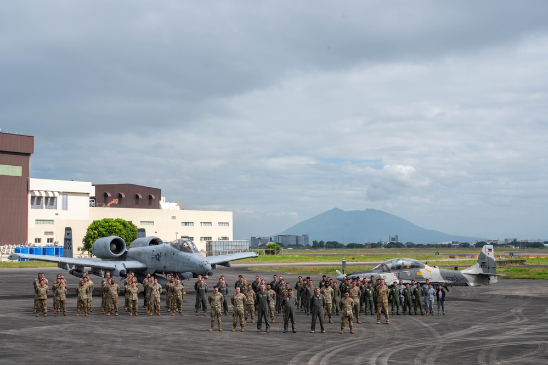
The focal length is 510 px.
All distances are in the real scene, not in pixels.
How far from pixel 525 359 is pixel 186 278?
17.9 metres

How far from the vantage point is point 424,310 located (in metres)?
23.7

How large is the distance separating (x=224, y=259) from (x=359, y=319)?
12331mm

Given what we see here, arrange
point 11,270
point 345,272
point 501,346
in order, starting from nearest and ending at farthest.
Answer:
1. point 501,346
2. point 345,272
3. point 11,270

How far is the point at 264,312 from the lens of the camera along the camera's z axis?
17750mm

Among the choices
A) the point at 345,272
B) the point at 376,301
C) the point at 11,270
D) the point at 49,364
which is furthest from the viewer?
the point at 11,270

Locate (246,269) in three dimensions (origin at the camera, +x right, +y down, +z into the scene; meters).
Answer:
(-3.11, 9.88, 57.38)

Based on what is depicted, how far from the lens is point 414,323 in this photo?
1975 centimetres

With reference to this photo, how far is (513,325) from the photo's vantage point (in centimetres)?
1891

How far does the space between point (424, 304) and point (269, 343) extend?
33.2 feet

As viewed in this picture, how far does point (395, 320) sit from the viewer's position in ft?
66.9

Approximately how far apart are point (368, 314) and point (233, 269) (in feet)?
126

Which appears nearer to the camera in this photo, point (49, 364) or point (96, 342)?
point (49, 364)

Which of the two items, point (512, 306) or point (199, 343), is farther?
point (512, 306)

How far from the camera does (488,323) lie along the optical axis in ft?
63.6

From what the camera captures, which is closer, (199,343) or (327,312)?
(199,343)

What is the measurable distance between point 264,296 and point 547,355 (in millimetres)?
8736

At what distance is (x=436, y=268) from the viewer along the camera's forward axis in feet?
87.7

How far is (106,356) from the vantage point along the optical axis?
43.6 feet

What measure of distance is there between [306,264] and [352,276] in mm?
42734

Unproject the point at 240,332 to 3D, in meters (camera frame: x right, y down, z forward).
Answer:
(-1.14, 5.12, 17.25)

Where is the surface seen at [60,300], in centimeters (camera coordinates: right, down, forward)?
(-900, 497, 2136)

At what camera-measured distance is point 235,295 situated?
1761 centimetres
